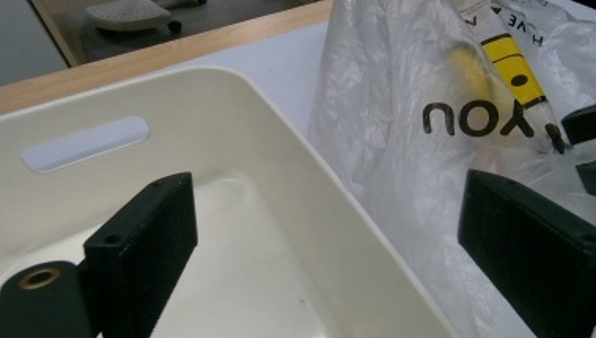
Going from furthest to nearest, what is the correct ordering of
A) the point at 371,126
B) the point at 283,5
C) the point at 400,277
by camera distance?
1. the point at 283,5
2. the point at 371,126
3. the point at 400,277

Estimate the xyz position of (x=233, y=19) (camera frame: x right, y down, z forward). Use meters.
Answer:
(-0.326, -0.754, 1.714)

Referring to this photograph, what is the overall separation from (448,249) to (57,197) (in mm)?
257

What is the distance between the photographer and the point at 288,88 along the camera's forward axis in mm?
344

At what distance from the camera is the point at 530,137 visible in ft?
0.84

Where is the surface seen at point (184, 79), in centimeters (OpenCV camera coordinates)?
(-6.8, -5.4, 20.5)

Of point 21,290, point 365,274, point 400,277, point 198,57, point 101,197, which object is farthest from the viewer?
point 198,57

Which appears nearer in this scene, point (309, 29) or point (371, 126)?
point (371, 126)

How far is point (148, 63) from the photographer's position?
0.41m

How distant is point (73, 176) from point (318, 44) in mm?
290

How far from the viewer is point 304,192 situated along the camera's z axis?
17.5 cm

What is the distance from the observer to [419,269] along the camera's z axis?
21.7 centimetres

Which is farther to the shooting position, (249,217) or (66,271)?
(249,217)

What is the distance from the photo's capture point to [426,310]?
0.368 ft

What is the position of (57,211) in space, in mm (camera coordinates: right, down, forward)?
(-160, 28, 222)

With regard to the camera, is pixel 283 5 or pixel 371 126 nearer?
pixel 371 126

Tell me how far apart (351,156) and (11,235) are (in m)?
0.24

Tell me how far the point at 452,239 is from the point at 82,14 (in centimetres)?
212.9

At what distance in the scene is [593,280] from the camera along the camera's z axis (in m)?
0.06

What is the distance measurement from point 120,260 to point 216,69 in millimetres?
160

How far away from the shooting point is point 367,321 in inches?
6.16

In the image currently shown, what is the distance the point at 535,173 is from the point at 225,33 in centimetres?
39.2

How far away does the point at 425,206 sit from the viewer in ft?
0.81
